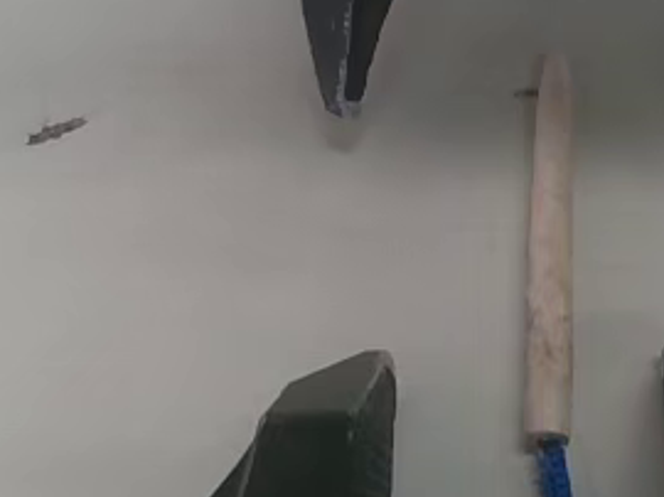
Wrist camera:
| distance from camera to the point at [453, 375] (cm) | 10.5 |
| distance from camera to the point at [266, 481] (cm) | 7.1 |
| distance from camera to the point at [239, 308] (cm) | 11.4 |
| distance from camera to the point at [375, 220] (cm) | 11.9 |
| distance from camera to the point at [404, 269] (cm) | 11.4 |
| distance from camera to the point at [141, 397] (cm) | 10.9 |
